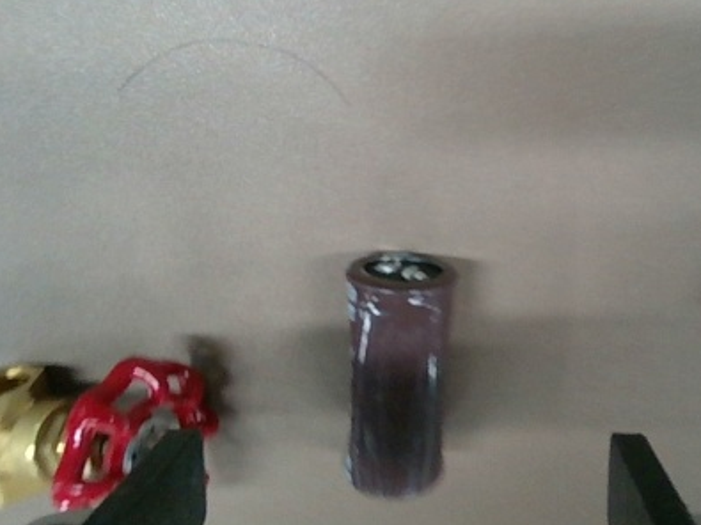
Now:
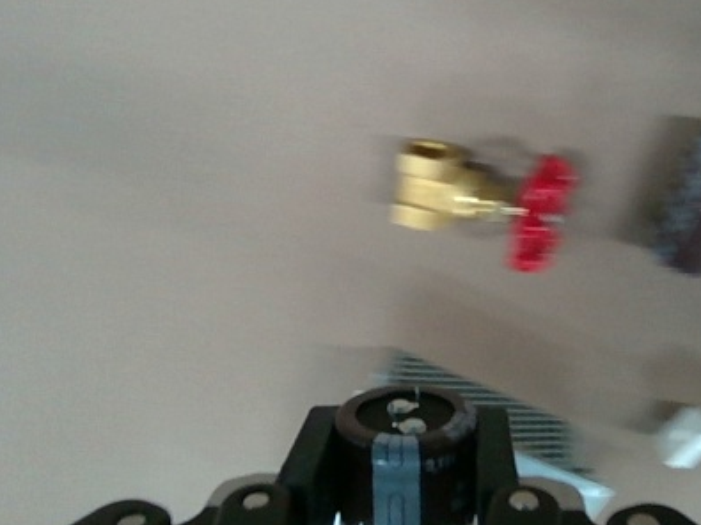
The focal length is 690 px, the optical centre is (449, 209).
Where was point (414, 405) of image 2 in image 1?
moved
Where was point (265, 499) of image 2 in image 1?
on the gripper
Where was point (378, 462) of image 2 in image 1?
moved
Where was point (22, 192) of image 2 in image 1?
out of view
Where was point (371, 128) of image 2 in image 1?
out of view
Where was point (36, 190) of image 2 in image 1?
out of view
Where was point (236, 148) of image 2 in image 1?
out of view
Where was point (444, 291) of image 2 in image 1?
out of view
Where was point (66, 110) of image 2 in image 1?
out of view
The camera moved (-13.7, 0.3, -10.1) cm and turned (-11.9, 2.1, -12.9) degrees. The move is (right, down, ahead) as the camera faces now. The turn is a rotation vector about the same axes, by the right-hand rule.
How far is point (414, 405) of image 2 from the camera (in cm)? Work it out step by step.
Match in image 1: it moved, so can't triangulate
Depth by eye ≈ 15.2 cm
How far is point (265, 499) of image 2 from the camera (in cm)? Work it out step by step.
Match in image 1: it moves with the camera, so can't triangulate
Depth by eye ≈ 11.7 cm
